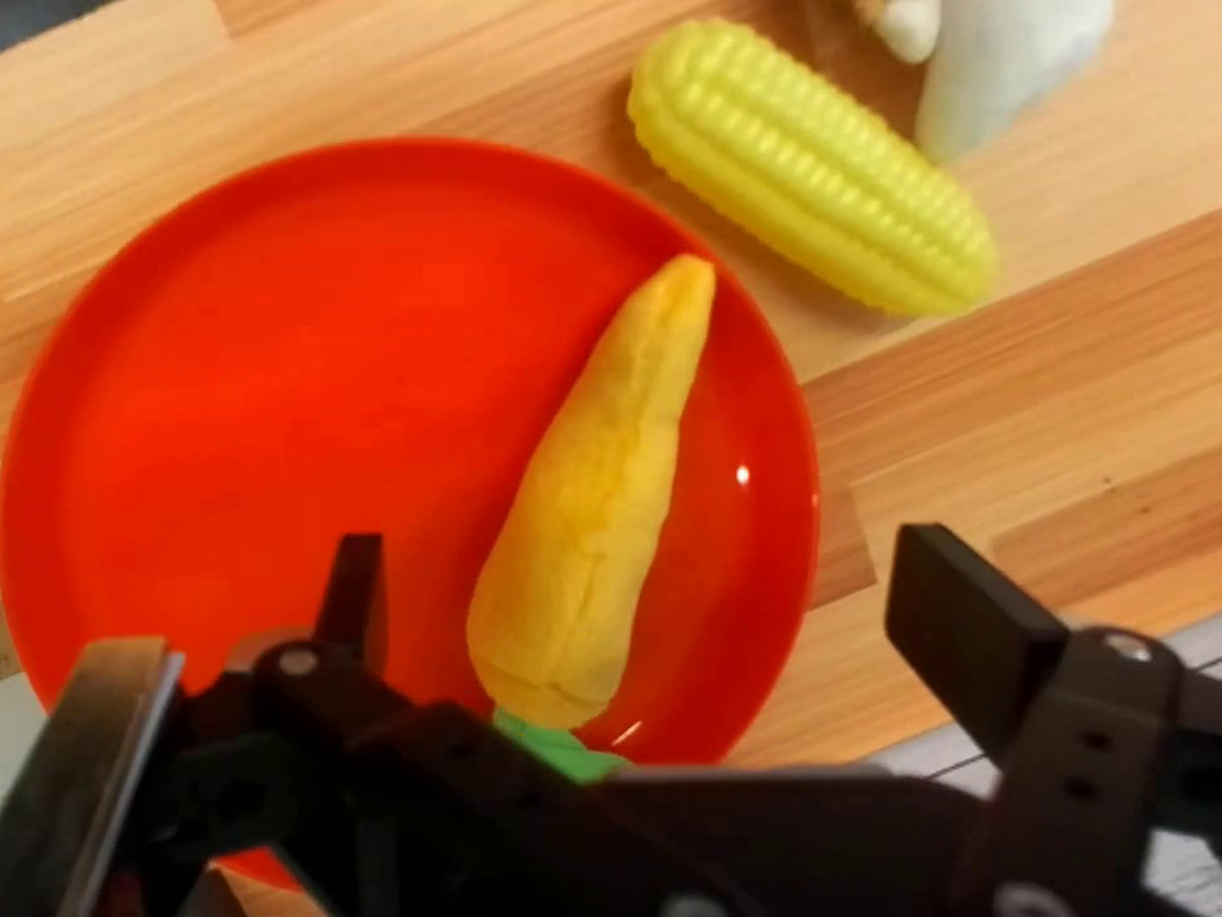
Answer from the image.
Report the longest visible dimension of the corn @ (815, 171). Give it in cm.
9.2 cm.
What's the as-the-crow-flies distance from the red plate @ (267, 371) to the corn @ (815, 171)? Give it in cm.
12.9 cm.
